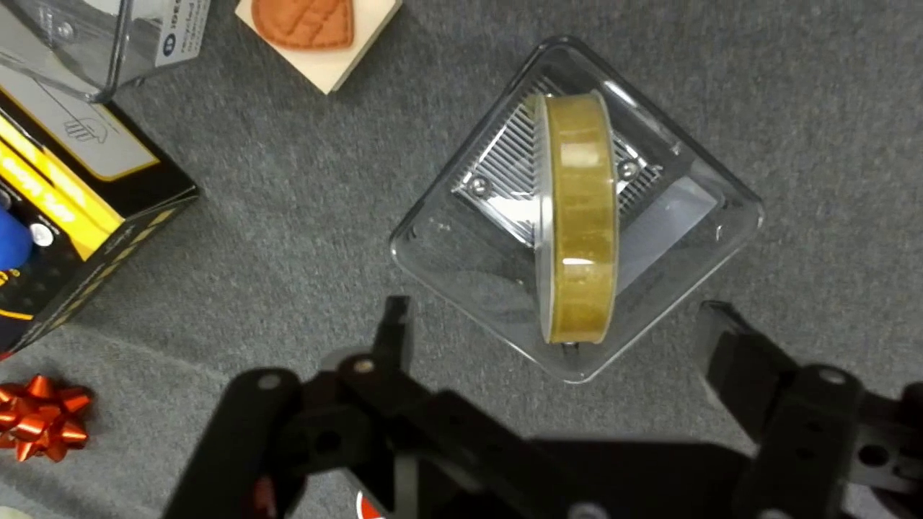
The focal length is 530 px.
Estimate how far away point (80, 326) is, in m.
0.332
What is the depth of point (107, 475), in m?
0.384
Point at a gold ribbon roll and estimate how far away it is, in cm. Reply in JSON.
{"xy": [583, 216], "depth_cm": 15.8}
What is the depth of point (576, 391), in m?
0.313
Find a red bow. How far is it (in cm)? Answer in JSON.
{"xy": [44, 419], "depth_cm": 33.6}
